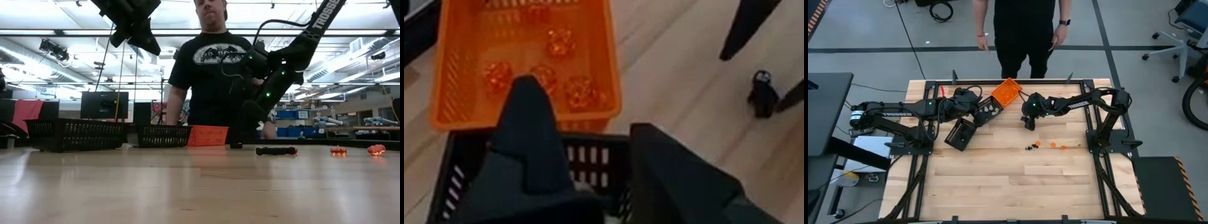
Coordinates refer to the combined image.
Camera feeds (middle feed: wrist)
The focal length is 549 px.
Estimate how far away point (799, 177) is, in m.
0.358
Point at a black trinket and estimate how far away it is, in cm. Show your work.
Position in the image: (762, 93)
Endpoints: (753, 74), (770, 116)
Size in pixels = sqrt((770 - 753)^2 + (116 - 74)^2) = 45 px
True size ≈ 3.2 cm
Depth = focal length * true size / size in pixels = 549 * 3.2 / 45 = 39.0 cm
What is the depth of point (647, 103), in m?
0.395
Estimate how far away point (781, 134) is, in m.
0.378
